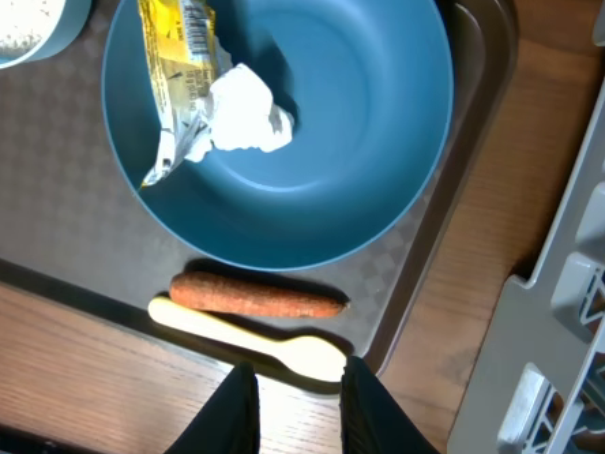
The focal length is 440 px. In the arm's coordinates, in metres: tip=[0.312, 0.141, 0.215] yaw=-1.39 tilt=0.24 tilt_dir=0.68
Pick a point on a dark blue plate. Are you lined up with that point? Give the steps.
Dark blue plate: at (281, 210)
Going straight down, the gripper lands at: (327, 222)
Offset right in the picture ≈ -0.033 m
Offset up in the picture ≈ 0.004 m
Picture right, in the arm's axes = (cos(yaw), sin(yaw)) = (cos(-1.39), sin(-1.39)) = (0.180, -0.984)
Picture up, in the arm's axes = (-sin(yaw), cos(yaw)) = (0.984, 0.180)
Move = offset right · picture right + offset up · picture up = -0.033 · (0.180, -0.984) + 0.004 · (0.984, 0.180) = (-0.002, 0.033) m
Target = tip + move = (0.312, 0.141) + (-0.002, 0.033) = (0.310, 0.174) m
Distance to move = √((-0.002)² + 0.033²) = 0.033 m
Lined up (within 0.02 m)? 0.033 ≥ 0.02, so no
